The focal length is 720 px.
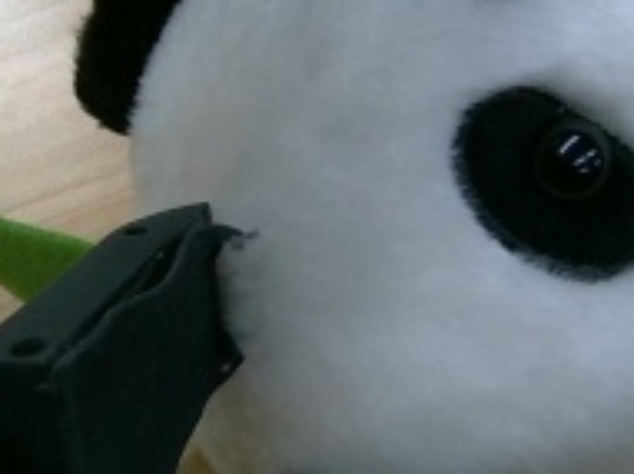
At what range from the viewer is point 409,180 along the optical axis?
9.2 centimetres

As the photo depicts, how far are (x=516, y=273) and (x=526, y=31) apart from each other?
31 millimetres

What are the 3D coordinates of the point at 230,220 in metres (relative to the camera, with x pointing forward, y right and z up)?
(0.101, -0.011, 0.002)

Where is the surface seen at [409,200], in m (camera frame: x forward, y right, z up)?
(0.092, 0.012, 0.005)

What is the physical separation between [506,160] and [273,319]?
0.119ft

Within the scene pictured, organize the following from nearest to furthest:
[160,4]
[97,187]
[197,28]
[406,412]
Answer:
[406,412] < [197,28] < [160,4] < [97,187]

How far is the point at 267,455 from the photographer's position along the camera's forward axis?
103mm

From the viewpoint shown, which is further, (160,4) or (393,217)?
(160,4)

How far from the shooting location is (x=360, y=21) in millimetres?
98

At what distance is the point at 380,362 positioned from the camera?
93mm

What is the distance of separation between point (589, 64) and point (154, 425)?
66 millimetres

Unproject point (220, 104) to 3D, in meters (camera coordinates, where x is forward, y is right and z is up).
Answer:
(0.108, -0.013, 0.019)

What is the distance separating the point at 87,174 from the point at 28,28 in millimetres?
61

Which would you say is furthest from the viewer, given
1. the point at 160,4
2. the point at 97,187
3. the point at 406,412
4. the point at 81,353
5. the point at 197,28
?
the point at 97,187

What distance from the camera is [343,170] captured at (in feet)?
0.314

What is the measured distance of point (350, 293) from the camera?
0.095 m

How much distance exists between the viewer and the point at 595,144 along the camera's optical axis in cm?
8.6

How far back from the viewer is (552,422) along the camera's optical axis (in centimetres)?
8.7

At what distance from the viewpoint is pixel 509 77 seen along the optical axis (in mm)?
89

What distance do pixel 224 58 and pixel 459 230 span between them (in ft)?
0.161

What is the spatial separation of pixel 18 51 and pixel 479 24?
16.9cm

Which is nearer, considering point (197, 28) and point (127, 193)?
point (197, 28)

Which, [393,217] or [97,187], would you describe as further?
[97,187]
